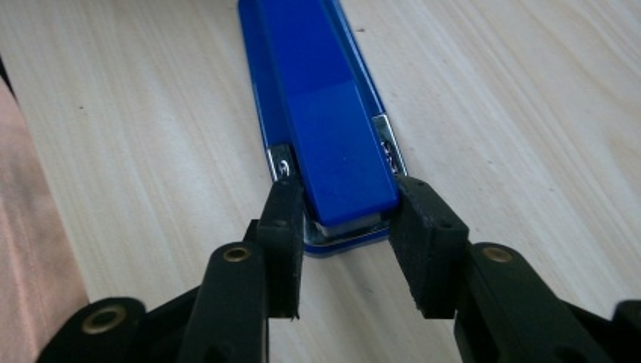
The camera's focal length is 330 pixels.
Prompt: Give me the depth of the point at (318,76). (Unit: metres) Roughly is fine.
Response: I'd estimate 0.10 metres.

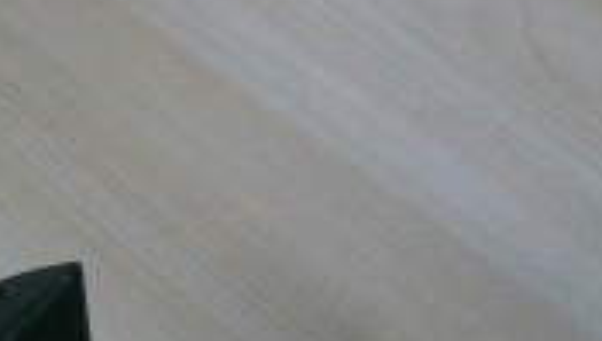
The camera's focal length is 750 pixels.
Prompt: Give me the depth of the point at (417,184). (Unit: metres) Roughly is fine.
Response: I'd estimate 0.19 metres.

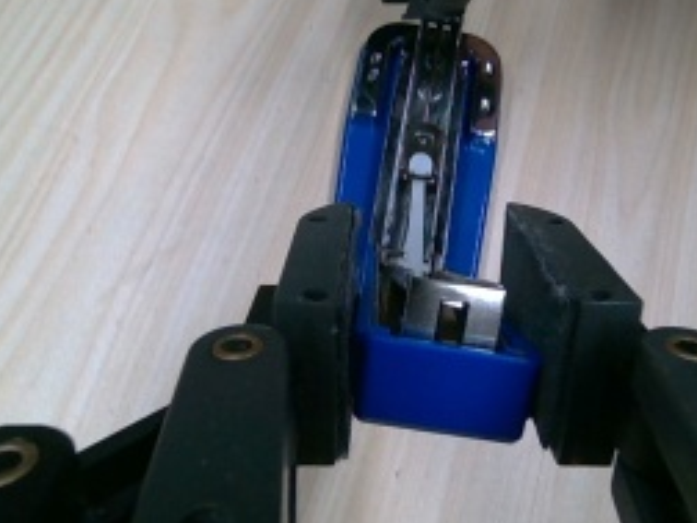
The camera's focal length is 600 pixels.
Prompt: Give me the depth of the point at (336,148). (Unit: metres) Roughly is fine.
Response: I'd estimate 0.23 metres.

